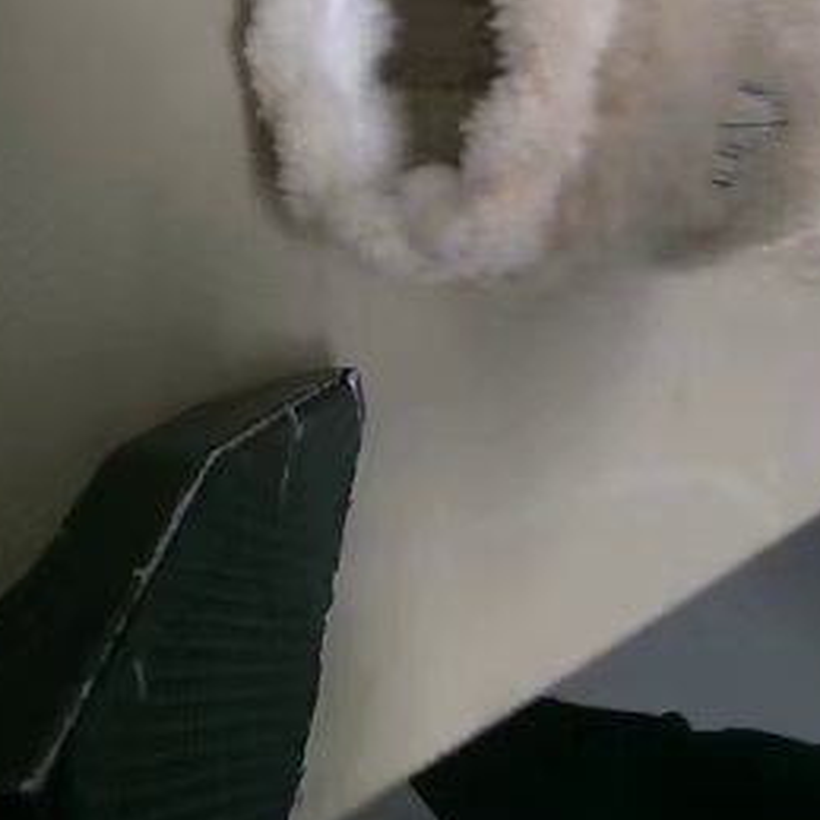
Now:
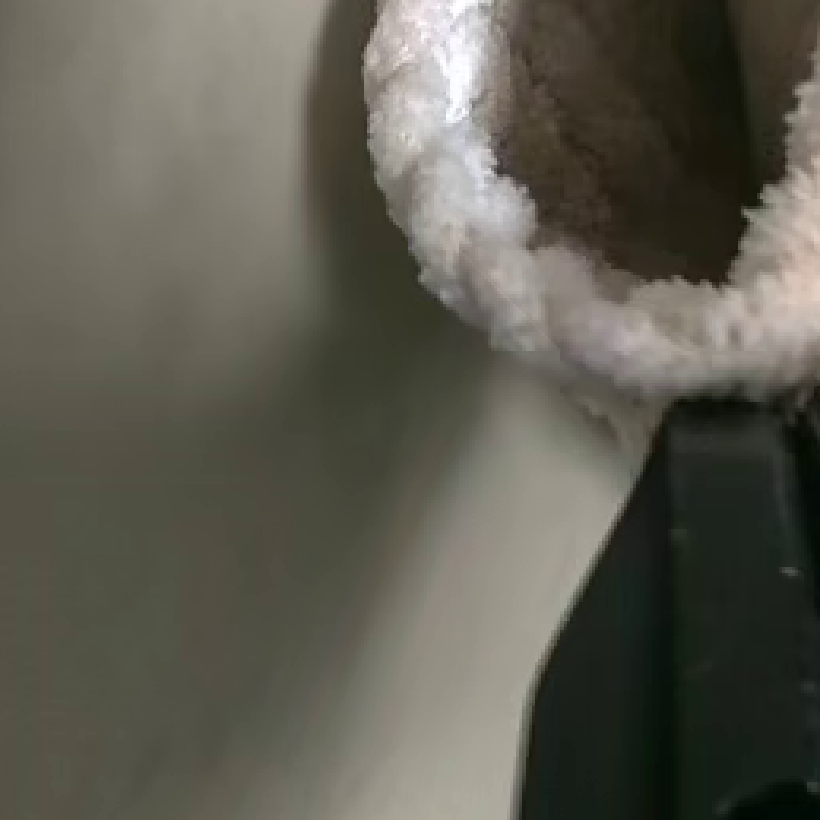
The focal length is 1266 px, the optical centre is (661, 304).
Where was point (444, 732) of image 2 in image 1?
[500, 390]
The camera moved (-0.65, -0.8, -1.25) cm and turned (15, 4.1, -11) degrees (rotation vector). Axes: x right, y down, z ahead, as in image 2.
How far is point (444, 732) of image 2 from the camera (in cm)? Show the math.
Match in image 1: (500, 390)
Lens distortion: small
With the camera's turn undone = (500, 390) rotated by (-15, -4.1, 11) degrees = (349, 694)
Disparity in x = 349 - 444 = -95 px
Pixels from centre = 349 - 661 = -312 px
Depth = (focal length * move right - pixels from centre * move ahead) / disparity = (1266 * (-0.65) - (-312) * (-1.25)) / (-95) = (-822.9 - 390) / (-95) = -1212.9 / (-95) = 12.8 cm
